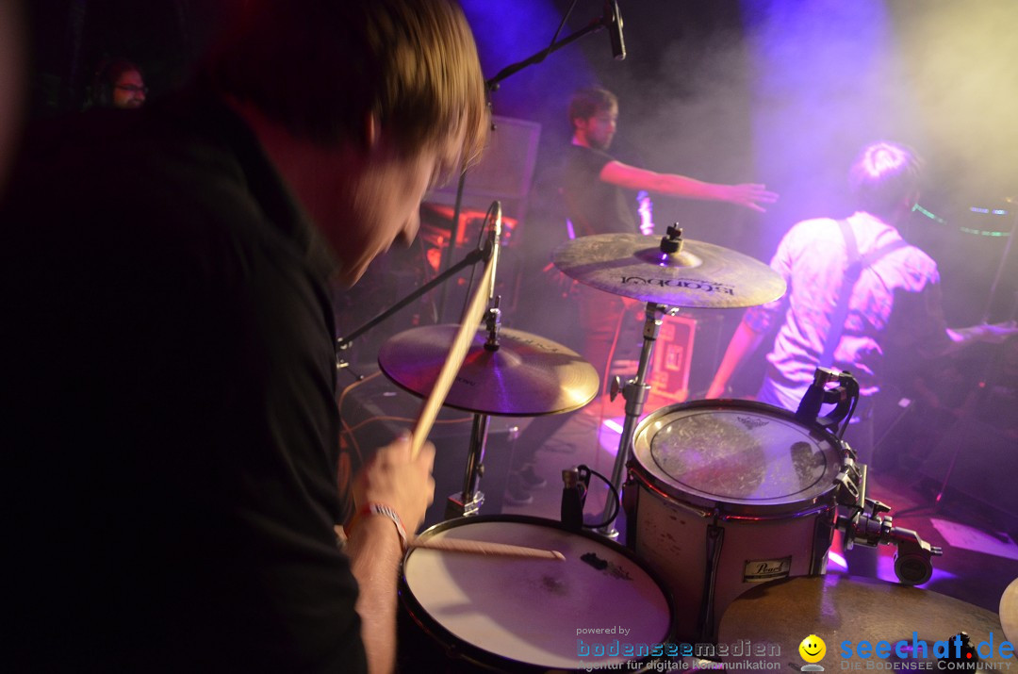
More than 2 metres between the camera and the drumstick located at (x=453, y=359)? No.
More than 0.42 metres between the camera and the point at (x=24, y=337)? Yes.
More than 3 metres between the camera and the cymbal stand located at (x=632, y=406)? No.
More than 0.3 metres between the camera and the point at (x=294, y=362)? Yes.
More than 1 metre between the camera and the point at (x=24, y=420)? No.
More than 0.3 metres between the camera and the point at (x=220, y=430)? Yes.
